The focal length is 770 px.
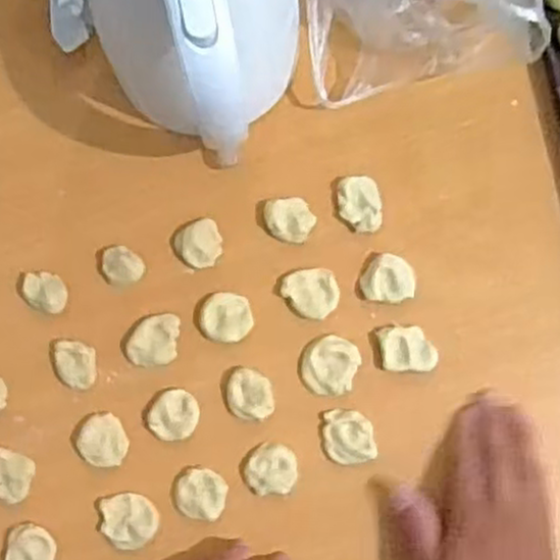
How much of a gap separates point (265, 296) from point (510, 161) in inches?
8.65

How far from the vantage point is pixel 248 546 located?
58.0 cm

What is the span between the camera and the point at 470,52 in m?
0.625

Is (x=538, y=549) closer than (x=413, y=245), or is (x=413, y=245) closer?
(x=538, y=549)

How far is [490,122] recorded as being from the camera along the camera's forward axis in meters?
0.631

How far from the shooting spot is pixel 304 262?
0.618 meters

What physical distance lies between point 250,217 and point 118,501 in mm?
248

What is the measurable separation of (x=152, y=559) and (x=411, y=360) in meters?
0.254

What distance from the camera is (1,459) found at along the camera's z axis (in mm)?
589

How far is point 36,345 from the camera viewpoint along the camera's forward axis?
606mm

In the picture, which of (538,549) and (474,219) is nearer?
(538,549)

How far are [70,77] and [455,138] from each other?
1.061 ft

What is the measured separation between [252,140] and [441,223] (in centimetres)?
16.5

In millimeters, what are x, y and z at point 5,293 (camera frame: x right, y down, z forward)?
(-226, 11, 615)

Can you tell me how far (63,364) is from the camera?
59.9 centimetres

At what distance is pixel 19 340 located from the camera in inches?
23.87

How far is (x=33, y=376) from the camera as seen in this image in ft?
1.977

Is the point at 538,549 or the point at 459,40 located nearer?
the point at 538,549

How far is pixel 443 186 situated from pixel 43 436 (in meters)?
0.376

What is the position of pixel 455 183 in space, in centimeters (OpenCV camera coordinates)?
(13.8, -7.6, 62.8)

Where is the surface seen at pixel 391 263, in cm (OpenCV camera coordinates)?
(8.5, -1.2, 60.7)
